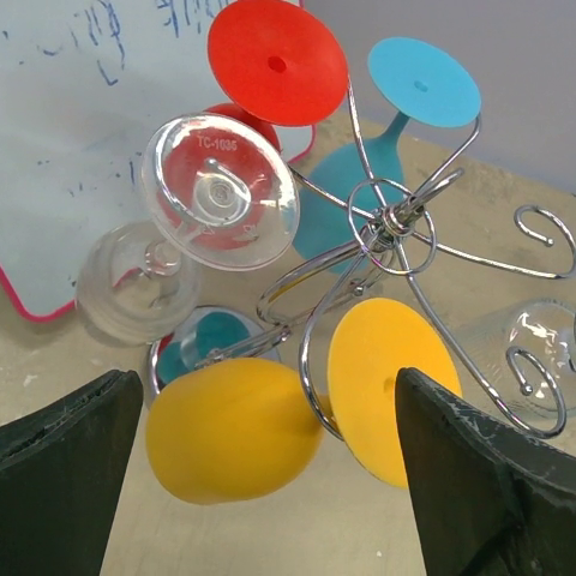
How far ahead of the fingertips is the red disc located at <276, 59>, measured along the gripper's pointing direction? Something like 18.2 cm.
